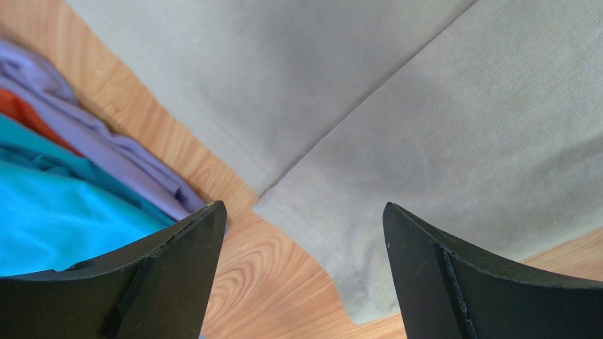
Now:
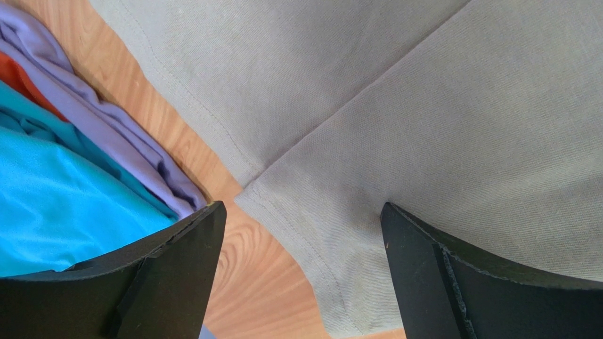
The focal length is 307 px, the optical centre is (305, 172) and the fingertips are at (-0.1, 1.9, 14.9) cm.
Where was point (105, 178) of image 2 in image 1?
[129, 209]
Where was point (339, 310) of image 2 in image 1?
[361, 296]
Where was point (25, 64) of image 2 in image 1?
[32, 101]
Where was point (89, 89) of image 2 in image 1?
[98, 122]
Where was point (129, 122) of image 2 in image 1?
[143, 153]
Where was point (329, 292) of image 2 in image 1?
[349, 281]
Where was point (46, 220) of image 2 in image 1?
[60, 254]
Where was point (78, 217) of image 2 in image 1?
[94, 248]
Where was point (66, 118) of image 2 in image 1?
[82, 153]
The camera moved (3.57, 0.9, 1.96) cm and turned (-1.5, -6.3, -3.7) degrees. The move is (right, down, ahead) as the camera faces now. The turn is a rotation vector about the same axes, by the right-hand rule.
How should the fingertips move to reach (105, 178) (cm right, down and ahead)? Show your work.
Same point in image 1: (129, 209)
Lens distortion: small
Corrected for the turn = (129, 209) rotated by (1.5, 6.3, 3.7) degrees = (170, 189)
Disparity in x = 170 − 105 = 65 px
Pixels from centre = 170 − 305 = -135 px
Depth = (focal length × move right − pixels from centre × move ahead) ÷ disparity = (307 × 3.57 − (-135) × 1.96) ÷ 65 = (1095.99 − (-264.6)) ÷ 65 = 1360.59 ÷ 65 = 20.9 cm
Right of the camera ≈ -13.8 cm
Down from the camera ≈ 0.4 cm
Offset = (right, down, depth) − fingertips = (-13.8, 0.4, 20.9) − (-0.1, 1.9, 14.9) = (-13.7, -1.5, 6.0) cm
Between the fingers? no
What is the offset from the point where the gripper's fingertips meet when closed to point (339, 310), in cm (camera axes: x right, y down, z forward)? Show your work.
Same point in image 1: (361, 296)
Lens distortion: small
Corrected for the turn = (361, 296) rotated by (1.5, 6.3, 3.7) degrees = (388, 294)
Disparity in x = 388 − 339 = 49 px
Pixels from centre = 388 − 305 = 83 px
Depth = (focal length × move right − pixels from centre × move ahead) ÷ disparity = (307 × 3.57 − 83 × 1.96) ÷ 49 = (1095.99 − 162.68) ÷ 49 = 933.31 ÷ 49 = 19.0 cm
Right of the camera = (x − centre x) × depth ÷ focal length = (339 − 305) × 19.0 ÷ 307 = 2.1 cm
Down from the camera = (y − centre y) × depth ÷ focal length = (310 − 172) × 19.0 ÷ 307 = 8.5 cm
Offset = (right, down, depth) − fingertips = (2.1, 8.5, 19.0) − (-0.1, 1.9, 14.9) = (2.2, 6.6, 4.1) cm
Between the fingers? no
